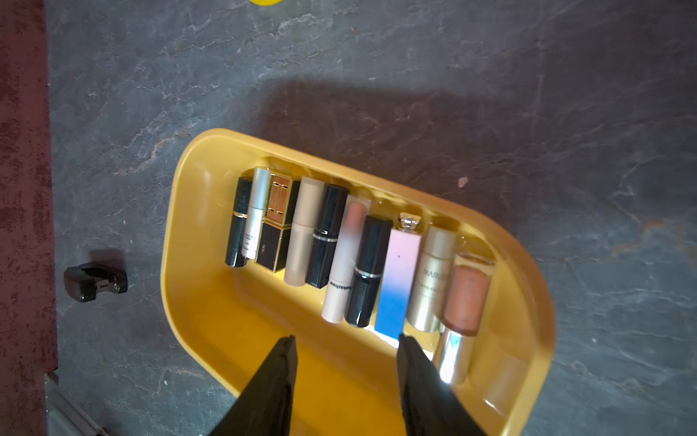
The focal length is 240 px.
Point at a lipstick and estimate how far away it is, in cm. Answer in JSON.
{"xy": [369, 268], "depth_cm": 17.4}
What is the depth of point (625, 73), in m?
0.131
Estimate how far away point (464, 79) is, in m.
0.162
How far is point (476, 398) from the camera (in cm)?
14.0
